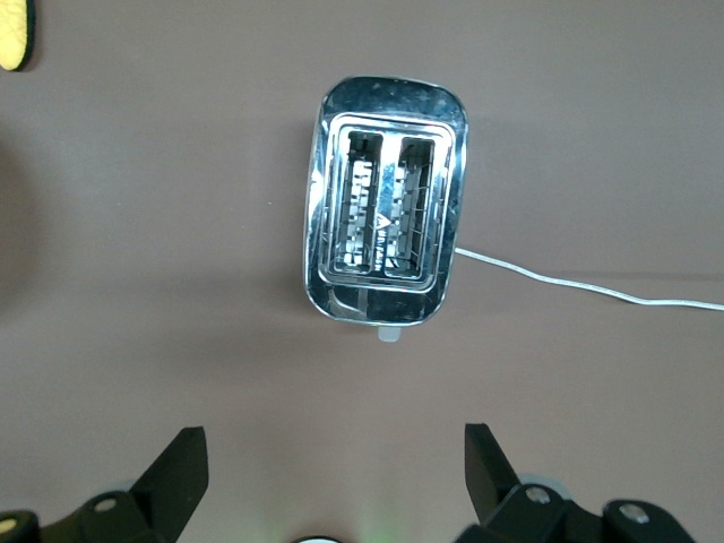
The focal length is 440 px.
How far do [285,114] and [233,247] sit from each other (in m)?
0.195

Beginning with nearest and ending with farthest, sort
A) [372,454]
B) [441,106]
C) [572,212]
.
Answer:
[441,106], [572,212], [372,454]

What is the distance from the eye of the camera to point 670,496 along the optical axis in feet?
2.263

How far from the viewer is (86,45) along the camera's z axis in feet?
1.864

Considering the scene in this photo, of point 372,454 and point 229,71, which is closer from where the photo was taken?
point 229,71

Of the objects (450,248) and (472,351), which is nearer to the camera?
(450,248)

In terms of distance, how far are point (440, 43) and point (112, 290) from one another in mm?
567

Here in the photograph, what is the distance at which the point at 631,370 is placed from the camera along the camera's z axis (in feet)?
2.151

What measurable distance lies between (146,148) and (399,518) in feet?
2.181

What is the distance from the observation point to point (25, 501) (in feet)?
2.172

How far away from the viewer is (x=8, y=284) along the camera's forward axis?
613 mm

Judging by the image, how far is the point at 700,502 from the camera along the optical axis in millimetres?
692

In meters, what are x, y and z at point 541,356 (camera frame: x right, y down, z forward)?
(0.263, 0.124, 0.649)

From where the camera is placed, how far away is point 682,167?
0.610m

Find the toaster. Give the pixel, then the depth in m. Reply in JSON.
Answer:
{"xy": [385, 233], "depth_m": 0.440}

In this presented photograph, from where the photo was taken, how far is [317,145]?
42.9 cm

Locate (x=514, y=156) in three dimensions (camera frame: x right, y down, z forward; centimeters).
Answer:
(20.7, -16.1, 60.4)

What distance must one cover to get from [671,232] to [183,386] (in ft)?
2.440
